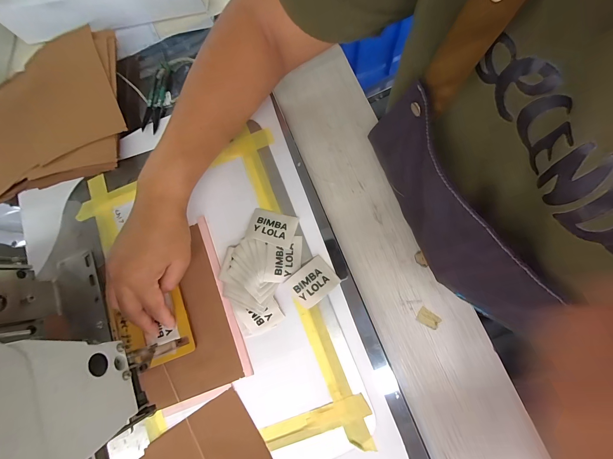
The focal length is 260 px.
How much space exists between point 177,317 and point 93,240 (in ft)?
0.540

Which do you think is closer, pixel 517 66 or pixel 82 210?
pixel 517 66

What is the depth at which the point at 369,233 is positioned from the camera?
1.072 feet

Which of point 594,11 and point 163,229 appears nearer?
point 594,11

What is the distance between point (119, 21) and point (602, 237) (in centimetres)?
61.8

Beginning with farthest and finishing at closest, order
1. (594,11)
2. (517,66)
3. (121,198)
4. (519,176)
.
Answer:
(121,198), (519,176), (517,66), (594,11)

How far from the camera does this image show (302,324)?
30.4 cm

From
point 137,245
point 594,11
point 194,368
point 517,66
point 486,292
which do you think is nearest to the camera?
point 594,11

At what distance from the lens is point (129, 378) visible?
23.0 cm

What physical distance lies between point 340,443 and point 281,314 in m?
0.145

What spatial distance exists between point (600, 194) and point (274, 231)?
263mm

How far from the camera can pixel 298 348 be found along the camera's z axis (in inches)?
11.78

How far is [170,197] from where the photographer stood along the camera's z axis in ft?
0.886

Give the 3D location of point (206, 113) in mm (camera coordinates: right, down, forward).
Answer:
(-102, -119, 270)

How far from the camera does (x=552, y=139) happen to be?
16.1 centimetres

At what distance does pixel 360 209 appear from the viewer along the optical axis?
33.4cm

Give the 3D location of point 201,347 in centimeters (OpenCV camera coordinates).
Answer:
(-12.3, 13.9, 31.0)

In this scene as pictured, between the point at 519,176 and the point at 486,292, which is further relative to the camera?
the point at 486,292

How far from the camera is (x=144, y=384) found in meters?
0.310

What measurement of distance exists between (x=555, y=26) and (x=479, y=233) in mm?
126

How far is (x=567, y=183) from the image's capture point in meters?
0.155

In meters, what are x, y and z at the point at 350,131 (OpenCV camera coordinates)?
(0.058, -0.131, 0.354)

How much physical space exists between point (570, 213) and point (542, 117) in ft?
0.206
